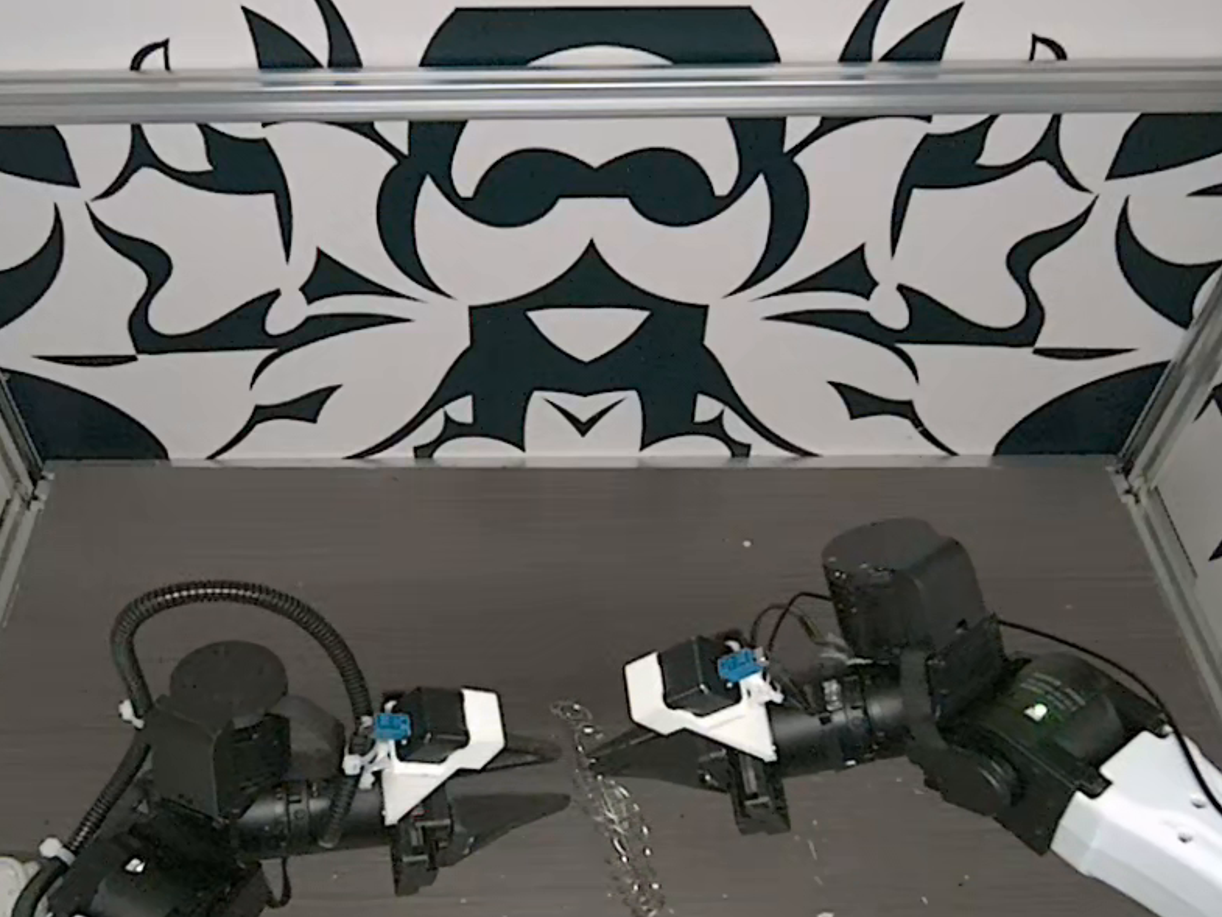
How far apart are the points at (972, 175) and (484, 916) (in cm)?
75.3
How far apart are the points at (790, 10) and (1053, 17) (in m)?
0.21
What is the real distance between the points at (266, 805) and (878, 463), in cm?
84.7
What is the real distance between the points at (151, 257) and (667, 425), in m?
0.53
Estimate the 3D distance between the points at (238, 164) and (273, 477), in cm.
32.9
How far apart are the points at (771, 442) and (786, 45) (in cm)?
43.4
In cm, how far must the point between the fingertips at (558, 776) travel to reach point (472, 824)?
7.3
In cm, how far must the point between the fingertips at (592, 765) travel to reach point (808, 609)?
15.1
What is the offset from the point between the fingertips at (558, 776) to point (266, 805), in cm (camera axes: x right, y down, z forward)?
-15.4, 0.5, -6.4
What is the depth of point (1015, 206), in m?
1.05
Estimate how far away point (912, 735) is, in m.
0.56
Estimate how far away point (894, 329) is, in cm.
116.0
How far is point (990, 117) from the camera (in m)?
0.99
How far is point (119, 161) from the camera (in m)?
1.01
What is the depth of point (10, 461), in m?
1.23
